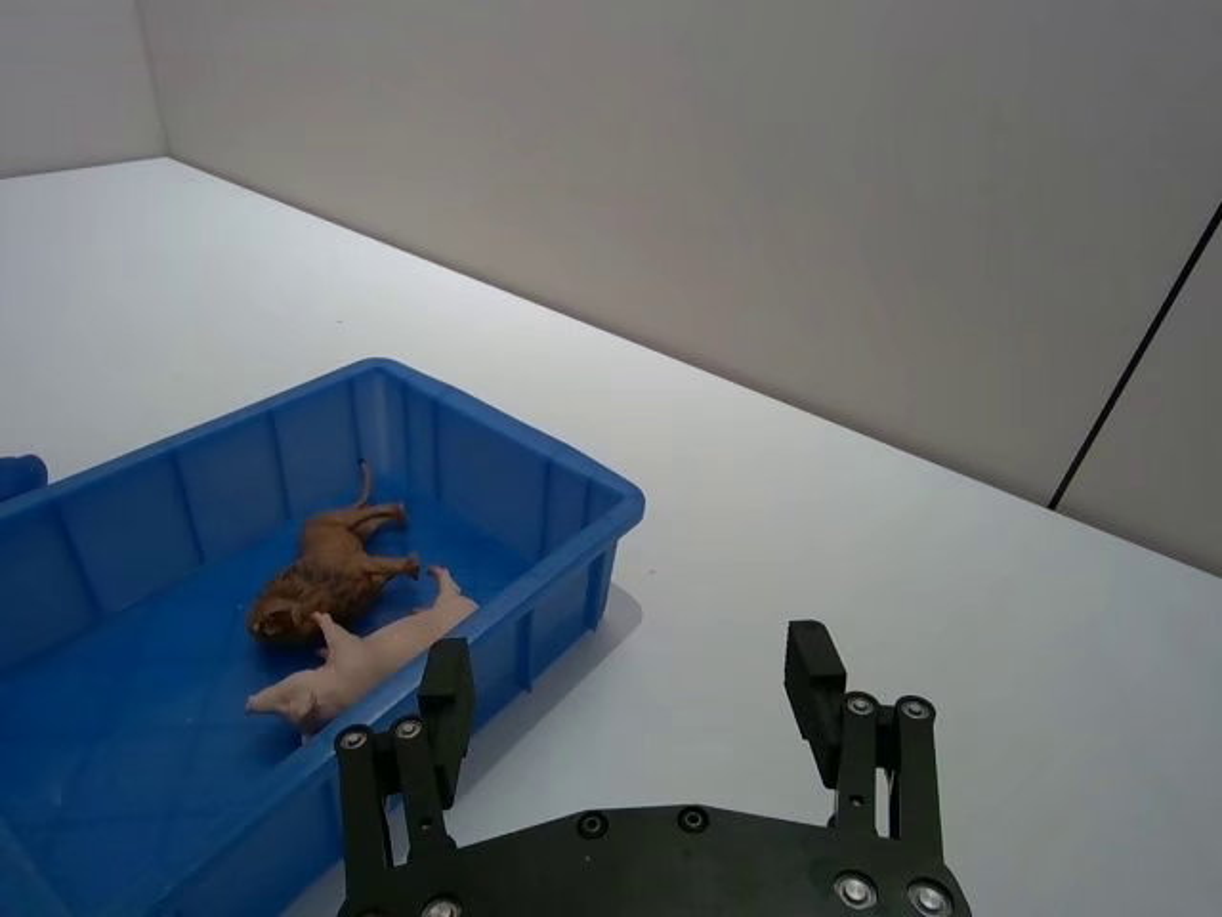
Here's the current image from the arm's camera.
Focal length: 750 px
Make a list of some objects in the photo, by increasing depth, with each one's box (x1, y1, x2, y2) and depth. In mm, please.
1. blue object: [0, 361, 643, 917]; 272 mm
2. brown lion figurine: [246, 462, 420, 644]; 327 mm

